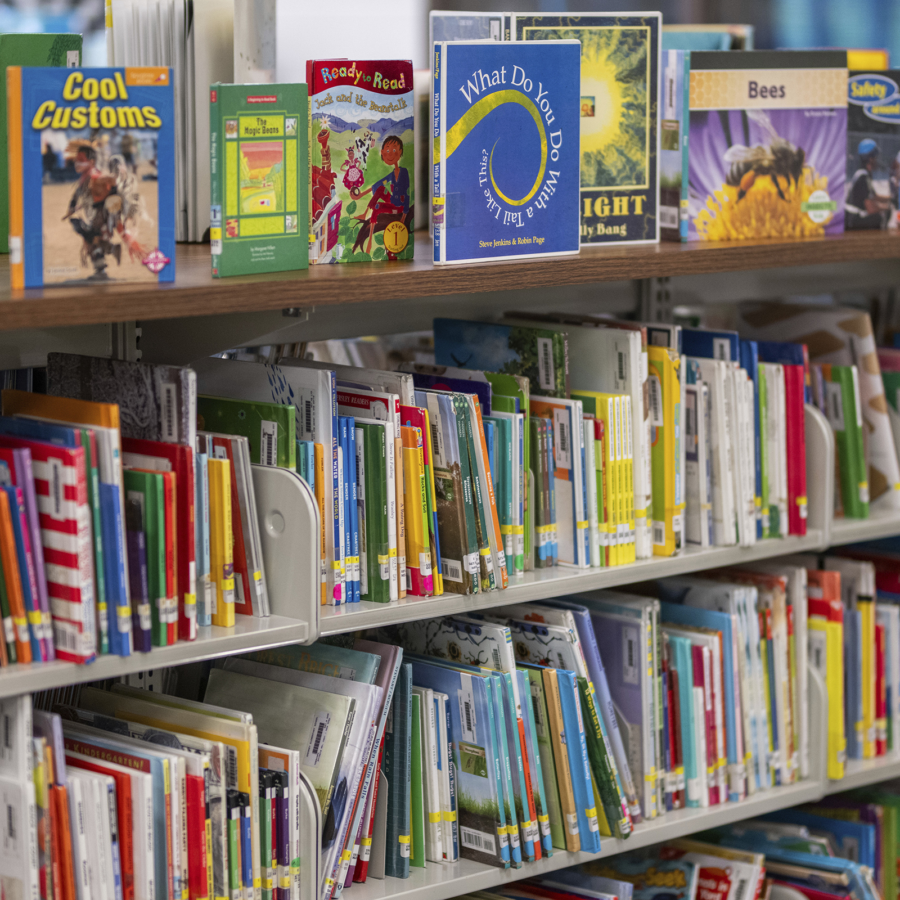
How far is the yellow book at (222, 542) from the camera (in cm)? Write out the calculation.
Endpoints: (218, 458), (224, 626)
Actual size ≈ 18.9 cm
Size in the image = √((224 − 218)² + (626 − 458)²) = 168 px
Focal length ≈ 3800 px
Depth = focal length × actual size ÷ size in the image = 3800 × 18.9 ÷ 168 = 427.5 cm
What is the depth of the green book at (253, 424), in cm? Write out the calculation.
Endpoints: (197, 425), (295, 437)
Actual size ≈ 11.2 cm
Size in the image = √((295 − 197)² + (437 − 425)²) = 99 px
Depth = focal length × actual size ÷ size in the image = 3800 × 11.2 ÷ 99 = 429.9 cm
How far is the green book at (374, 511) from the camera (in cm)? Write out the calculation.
Endpoints: (369, 424), (382, 602)
Actual size ≈ 20.8 cm
Size in the image = √((382 − 369)² + (602 − 424)²) = 178 px
Depth = focal length × actual size ÷ size in the image = 3800 × 20.8 ÷ 178 = 444.0 cm
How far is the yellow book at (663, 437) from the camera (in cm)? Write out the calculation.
Endpoints: (663, 346), (668, 555)
Actual size ≈ 25.8 cm
Size in the image = √((668 − 663)² + (555 − 346)²) = 209 px
Depth = focal length × actual size ÷ size in the image = 3800 × 25.8 ÷ 209 = 469.1 cm
